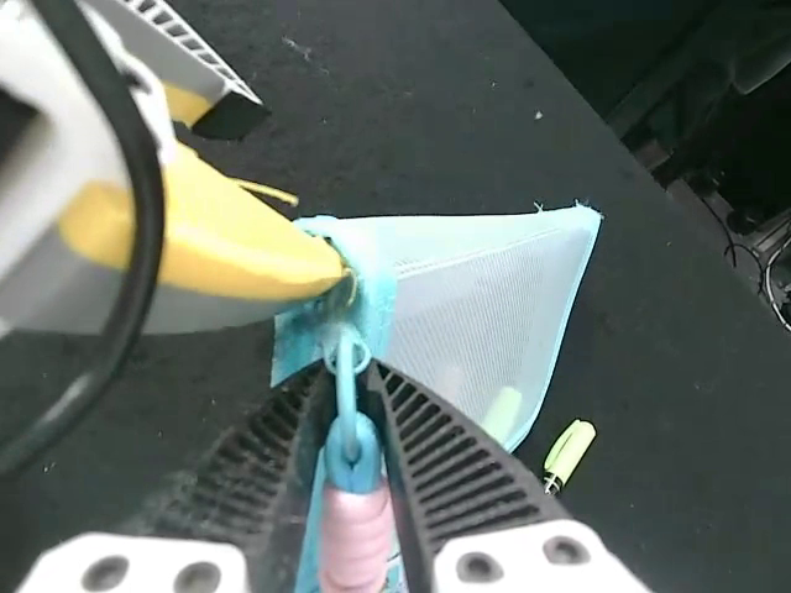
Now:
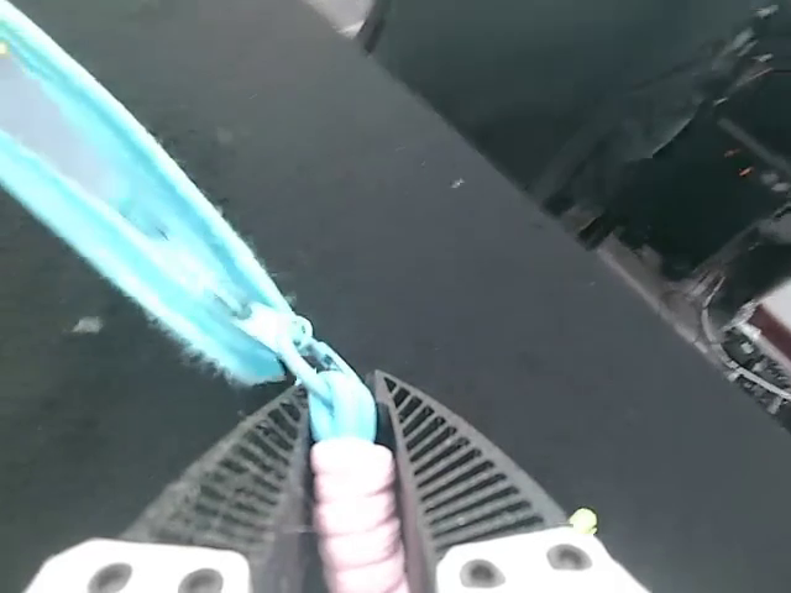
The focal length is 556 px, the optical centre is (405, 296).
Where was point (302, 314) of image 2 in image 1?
hidden
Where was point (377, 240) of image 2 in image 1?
[455, 188]
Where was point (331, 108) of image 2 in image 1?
[416, 36]
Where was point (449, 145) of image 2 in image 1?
[540, 86]
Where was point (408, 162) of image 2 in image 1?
[494, 103]
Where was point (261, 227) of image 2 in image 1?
[334, 166]
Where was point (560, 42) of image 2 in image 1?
out of view
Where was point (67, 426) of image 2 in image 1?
[134, 360]
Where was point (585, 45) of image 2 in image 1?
out of view
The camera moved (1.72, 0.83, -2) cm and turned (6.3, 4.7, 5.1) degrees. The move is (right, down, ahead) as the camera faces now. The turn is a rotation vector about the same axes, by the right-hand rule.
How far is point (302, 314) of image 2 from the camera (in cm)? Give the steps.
Same point in image 1: hidden, so can't triangulate
Depth ≈ 33.7 cm
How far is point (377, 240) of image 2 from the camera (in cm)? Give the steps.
Same point in image 1: (455, 188)
Lens distortion: small
Corrected for the turn = (455, 188) rotated by (-6.3, -4.7, -5.1) degrees = (402, 249)
Disparity in x = 402 - 377 = 25 px
Pixels from centre = 402 - 405 = -3 px
Depth = (focal length · move right - pixels from centre · move ahead) / disparity = (556 · 1.72 - (-3) · (-2)) / 25 = (956.32 - 6) / 25 = 950.32 / 25 = 38.0 cm
